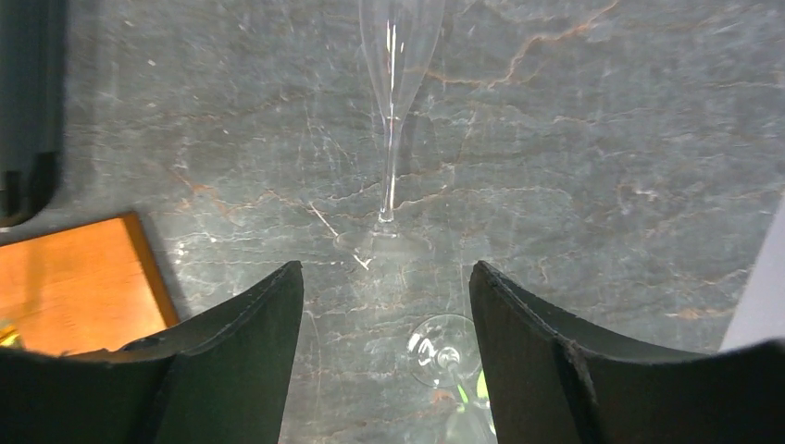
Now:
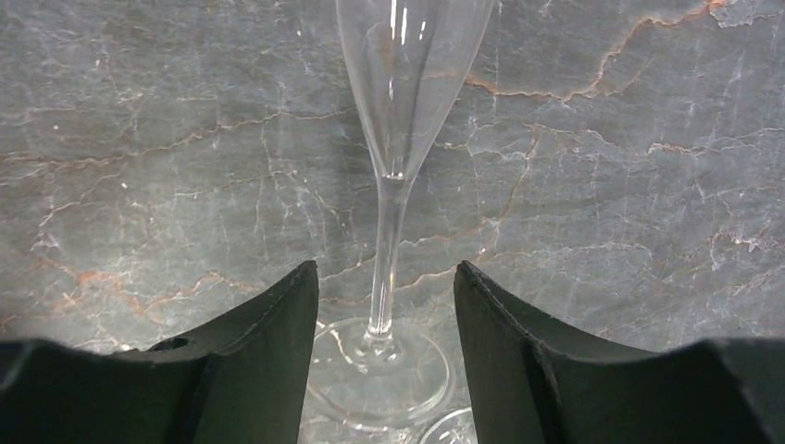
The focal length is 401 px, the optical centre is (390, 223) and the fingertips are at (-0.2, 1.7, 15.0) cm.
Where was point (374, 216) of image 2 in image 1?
[371, 157]
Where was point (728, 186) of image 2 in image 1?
[620, 148]
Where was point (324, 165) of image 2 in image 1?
[340, 123]
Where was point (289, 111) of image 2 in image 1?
[320, 90]
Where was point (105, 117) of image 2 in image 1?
[221, 91]
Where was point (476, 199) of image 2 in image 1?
[437, 149]
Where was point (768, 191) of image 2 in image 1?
[654, 154]
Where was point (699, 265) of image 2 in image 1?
[611, 209]
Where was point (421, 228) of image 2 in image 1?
[401, 168]
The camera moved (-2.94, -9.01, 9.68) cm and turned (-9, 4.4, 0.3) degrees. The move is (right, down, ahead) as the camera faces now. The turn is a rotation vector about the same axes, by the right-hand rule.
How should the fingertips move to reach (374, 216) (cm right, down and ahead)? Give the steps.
In image 1: (371, 157)
Lens distortion: small
Without the rotation = (371, 157) rotated by (9, -4.4, -0.3) degrees = (338, 89)
Parallax in y = 89 − 216 = -127 px
Pixels from centre = 89 − 223 = -134 px
Depth = (focal length × move down − pixels from centre × move ahead) ÷ parallax = (401 × (-9.01) − (-134) × 9.68) ÷ (-127) = (-3613.01 − (-1297.12)) ÷ (-127) = -2315.89 ÷ (-127) = 18.2 cm
Right of the camera = (x − centre x) × depth ÷ focal length = (374 − 390) × 18.2 ÷ 401 = -0.7 cm
Down from the camera = (y − centre y) × depth ÷ focal length = (216 − 223) × 18.2 ÷ 401 = -0.3 cm
From the fingertips = (right, down, depth) − fingertips = (-0.7, -0.3, 18.2) − (-0.2, 1.7, 15.0) = (-0.5, -2.0, 3.2) cm
Between the fingers? no
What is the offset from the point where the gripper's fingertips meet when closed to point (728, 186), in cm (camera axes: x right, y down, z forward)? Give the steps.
In image 1: (620, 148)
Lens distortion: small
Without the rotation = (620, 148) rotated by (9, -4.4, -0.3) degrees = (589, 84)
Parallax in x = 589 − 728 = -139 px
Pixels from centre = 589 − 390 = 199 px
Depth = (focal length × move right − pixels from centre × move ahead) ÷ parallax = (401 × (-2.94) − 199 × 9.68) ÷ (-139) = (-1178.94 − 1926.32) ÷ (-139) = -3105.26 ÷ (-139) = 22.3 cm
Right of the camera ≈ 19.0 cm
Down from the camera ≈ -2.1 cm
From the fingertips = (right, down, depth) − fingertips = (19.0, -2.1, 22.3) − (-0.2, 1.7, 15.0) = (19.2, -3.8, 7.3) cm
Between the fingers? no
